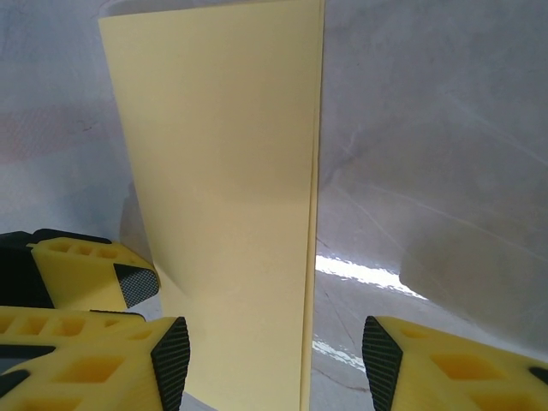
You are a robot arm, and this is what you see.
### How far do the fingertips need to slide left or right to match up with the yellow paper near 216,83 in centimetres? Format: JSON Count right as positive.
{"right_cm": -2.0}

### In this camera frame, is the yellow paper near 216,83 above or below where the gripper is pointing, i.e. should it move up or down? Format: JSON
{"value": "up"}

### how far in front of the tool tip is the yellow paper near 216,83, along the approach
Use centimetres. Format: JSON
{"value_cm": 5.4}

